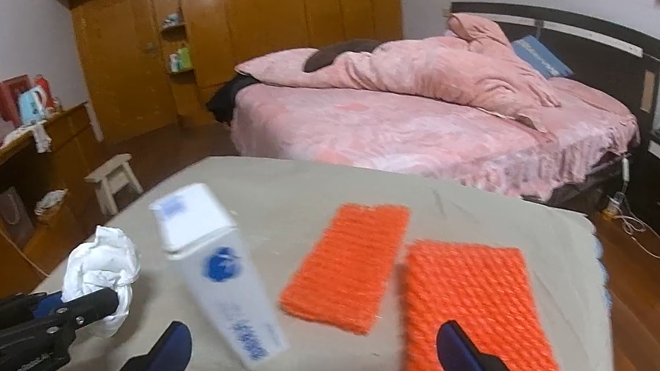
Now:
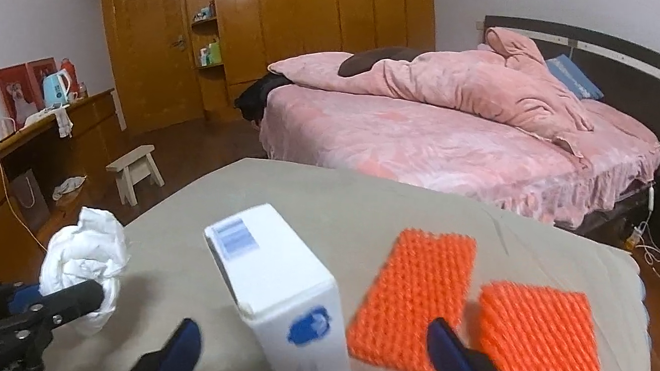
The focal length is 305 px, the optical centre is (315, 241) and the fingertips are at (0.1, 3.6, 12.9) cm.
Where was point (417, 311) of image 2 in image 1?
[346, 272]
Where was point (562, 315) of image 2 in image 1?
[492, 269]
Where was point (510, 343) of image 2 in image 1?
[435, 295]
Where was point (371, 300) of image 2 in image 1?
[304, 265]
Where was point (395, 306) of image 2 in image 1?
[326, 269]
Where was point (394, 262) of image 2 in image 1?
[328, 232]
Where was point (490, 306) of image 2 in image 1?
[413, 262]
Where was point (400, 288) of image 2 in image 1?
[331, 254]
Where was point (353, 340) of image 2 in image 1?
[285, 298]
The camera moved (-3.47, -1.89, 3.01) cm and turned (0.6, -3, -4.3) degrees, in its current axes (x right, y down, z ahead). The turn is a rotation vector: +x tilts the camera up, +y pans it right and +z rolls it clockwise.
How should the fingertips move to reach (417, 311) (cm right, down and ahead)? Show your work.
Same point in image 1: (346, 272)
Lens distortion: too large to triangulate
Depth by eye ~ 18.7 cm
Right of the camera ~ 6.7 cm
Down from the camera ~ 4.5 cm
Offset = (right, down, depth) - fingertips = (6.7, 4.5, 18.7) - (0.1, 3.6, 12.9) = (6.6, 0.9, 5.8) cm
If I closed now, would that point be between the fingertips? no
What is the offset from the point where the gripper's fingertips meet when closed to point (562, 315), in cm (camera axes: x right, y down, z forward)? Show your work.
Same point in image 1: (492, 269)
Lens distortion: too large to triangulate
Depth by eye ~ 14.9 cm
Right of the camera ~ 16.5 cm
Down from the camera ~ 4.9 cm
Offset = (right, down, depth) - fingertips = (16.5, 4.9, 14.9) - (0.1, 3.6, 12.9) = (16.4, 1.3, 2.0) cm
If I closed now, would that point be between the fingertips? no
